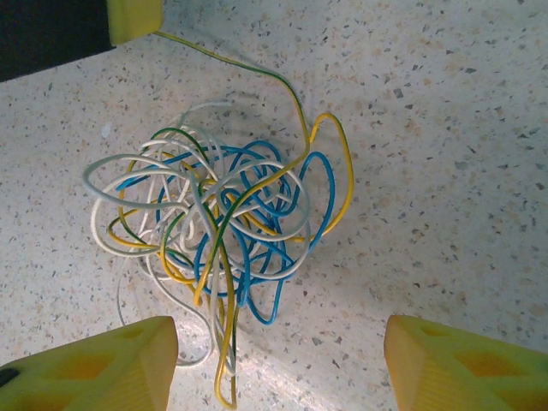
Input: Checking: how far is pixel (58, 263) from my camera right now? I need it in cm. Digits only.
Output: 20.6
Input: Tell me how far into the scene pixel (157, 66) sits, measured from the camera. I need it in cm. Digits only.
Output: 19.3
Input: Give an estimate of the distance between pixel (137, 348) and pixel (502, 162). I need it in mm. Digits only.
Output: 139
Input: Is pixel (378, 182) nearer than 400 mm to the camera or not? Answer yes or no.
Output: Yes
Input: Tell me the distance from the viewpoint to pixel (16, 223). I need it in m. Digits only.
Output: 0.224
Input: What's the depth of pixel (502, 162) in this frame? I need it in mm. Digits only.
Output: 128
